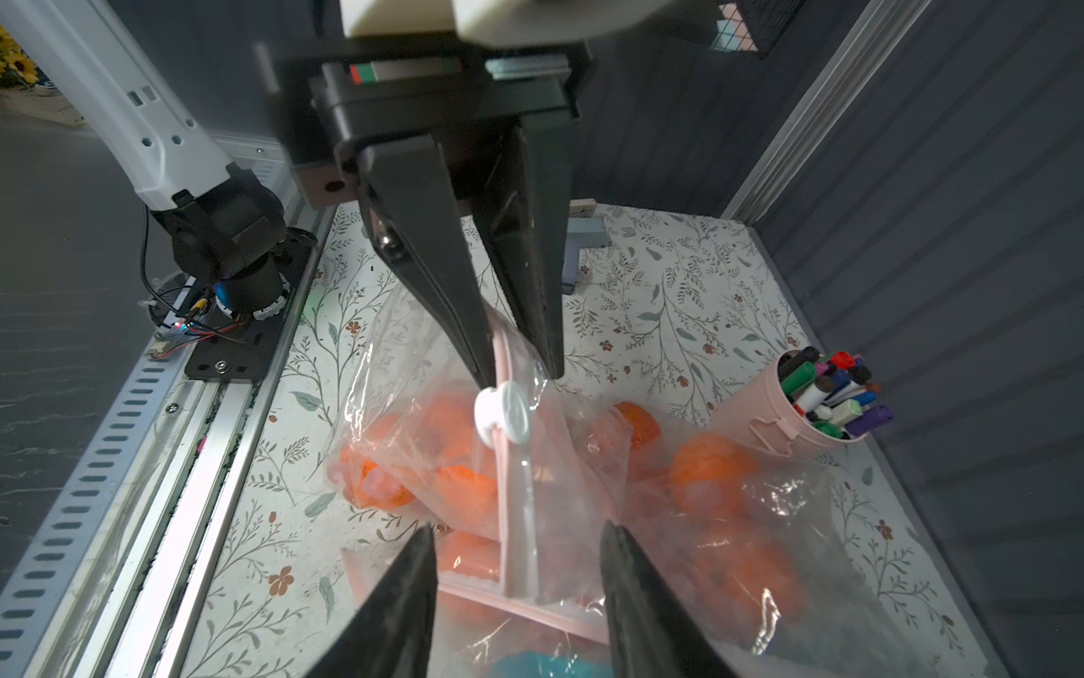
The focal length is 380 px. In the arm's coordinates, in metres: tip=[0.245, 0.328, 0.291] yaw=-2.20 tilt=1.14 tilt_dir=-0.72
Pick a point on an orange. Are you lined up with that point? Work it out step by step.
Orange: pixel (713, 464)
Where the gripper would land, going straight down: (455, 620)
Offset right in the image ≈ 0.190 m
Offset up in the image ≈ 0.096 m
Image right, in the arm's axes = (cos(yaw), sin(yaw)) = (cos(-2.20), sin(-2.20)) = (-0.589, -0.808)
Image up, in the arm's axes = (-sin(yaw), cos(yaw)) = (0.808, -0.589)
Move = offset right * image right + offset up * image up = 0.190 * (-0.589, -0.808) + 0.096 * (0.808, -0.589) = (-0.034, -0.210) m
New position = tip + move = (0.245, 0.328) + (-0.034, -0.210) = (0.211, 0.118) m
Distance to move = sqrt((-0.034)^2 + (-0.210)^2) = 0.213 m
Lined up (within 0.02 m)? 0.213 >= 0.02, so no
